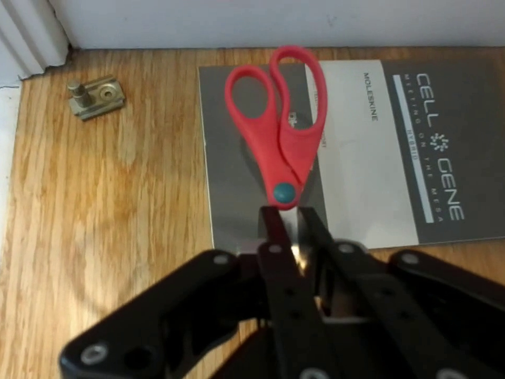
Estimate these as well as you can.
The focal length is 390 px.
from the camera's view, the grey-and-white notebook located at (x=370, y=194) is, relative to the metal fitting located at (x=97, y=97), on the right.
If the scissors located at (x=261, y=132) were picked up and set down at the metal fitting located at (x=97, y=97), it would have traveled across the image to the left.
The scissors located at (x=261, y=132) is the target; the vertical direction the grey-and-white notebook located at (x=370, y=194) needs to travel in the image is up.
